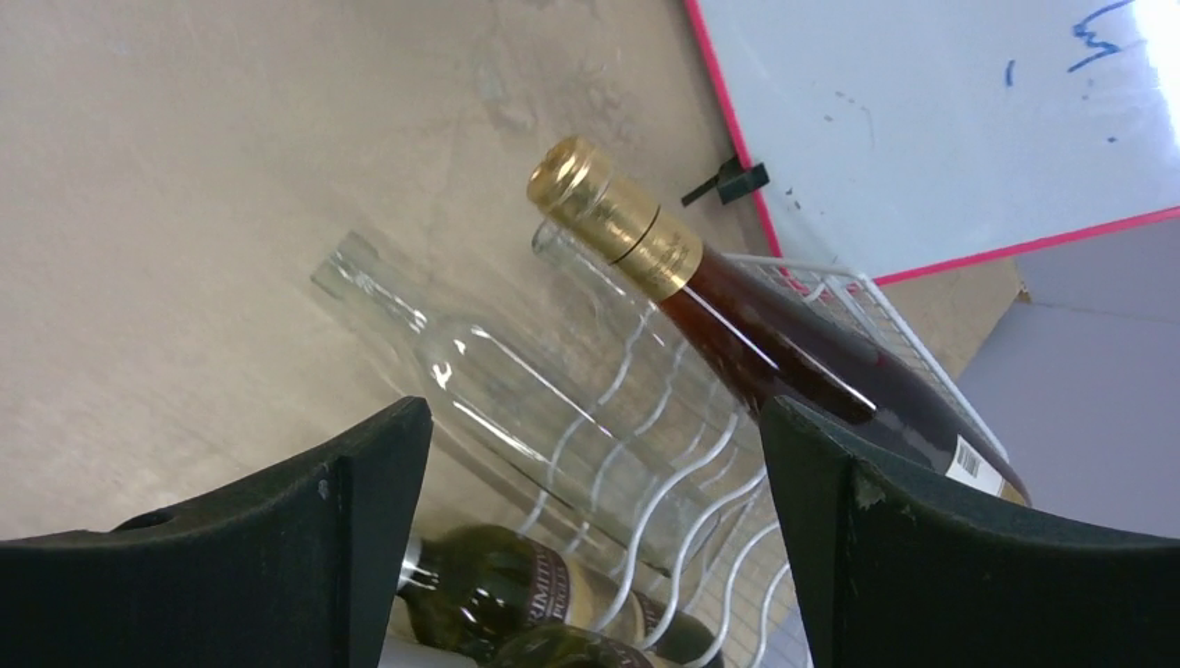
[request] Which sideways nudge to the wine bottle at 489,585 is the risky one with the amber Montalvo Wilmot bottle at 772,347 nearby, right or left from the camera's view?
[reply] right
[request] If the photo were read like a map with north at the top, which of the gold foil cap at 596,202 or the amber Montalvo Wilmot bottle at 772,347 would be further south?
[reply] the amber Montalvo Wilmot bottle
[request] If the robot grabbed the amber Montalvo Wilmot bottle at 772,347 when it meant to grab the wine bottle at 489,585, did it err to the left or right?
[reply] right
